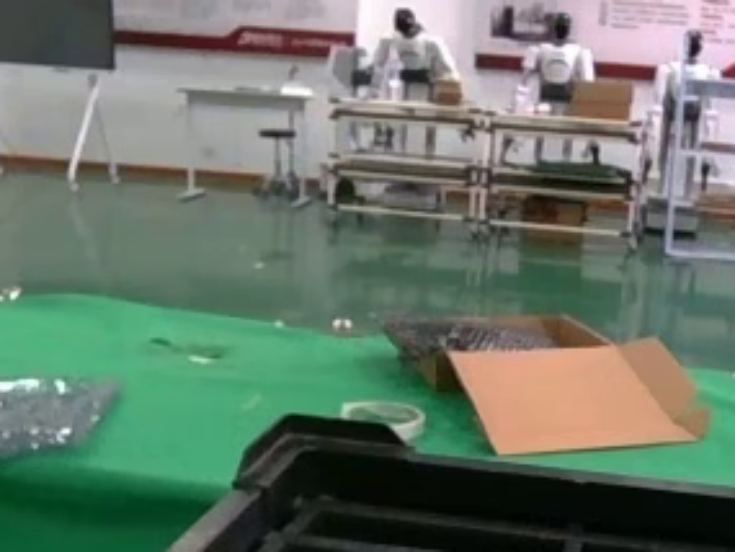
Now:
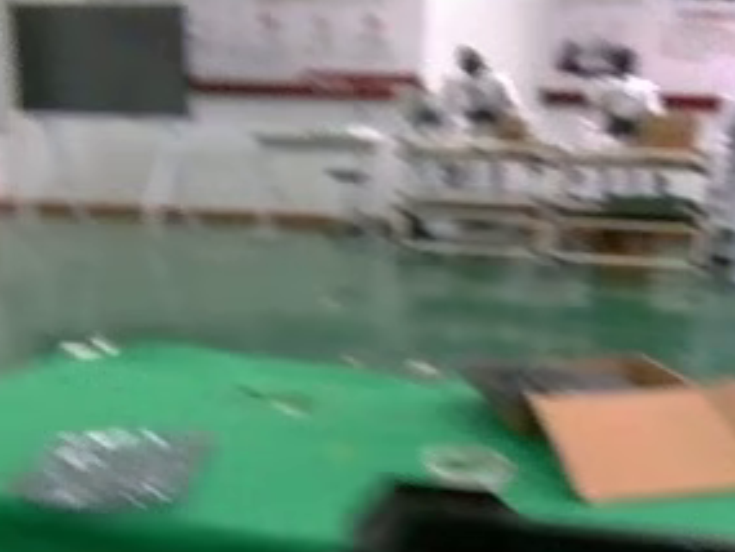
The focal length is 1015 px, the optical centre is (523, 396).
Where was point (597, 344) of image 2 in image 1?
[523, 309]
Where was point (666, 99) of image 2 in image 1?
[602, 67]
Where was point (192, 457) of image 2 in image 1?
[95, 403]
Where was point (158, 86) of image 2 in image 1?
[80, 35]
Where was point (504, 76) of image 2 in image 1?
[440, 38]
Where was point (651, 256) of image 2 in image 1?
[581, 224]
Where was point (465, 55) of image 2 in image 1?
[401, 15]
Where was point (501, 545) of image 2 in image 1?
[394, 480]
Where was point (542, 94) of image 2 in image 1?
[478, 58]
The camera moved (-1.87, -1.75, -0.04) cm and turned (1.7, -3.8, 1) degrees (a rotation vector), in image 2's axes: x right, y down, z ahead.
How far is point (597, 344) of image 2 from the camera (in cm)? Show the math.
Same point in image 1: (523, 309)
Lens distortion: small
With the camera's turn undone = (523, 309) rotated by (-1.7, 3.8, -1) degrees = (589, 339)
Disparity in x = 589 - 597 = -8 px, too small to triangulate
Depth by eye: about 476.2 cm
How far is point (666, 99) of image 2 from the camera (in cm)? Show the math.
Same point in image 1: (602, 67)
Lens distortion: small
With the camera's turn undone = (602, 67) rotated by (-1.7, 3.8, -1) degrees = (664, 96)
Disparity in y = 96 - 99 = -3 px, too small to triangulate
Depth by eye: about 670.8 cm
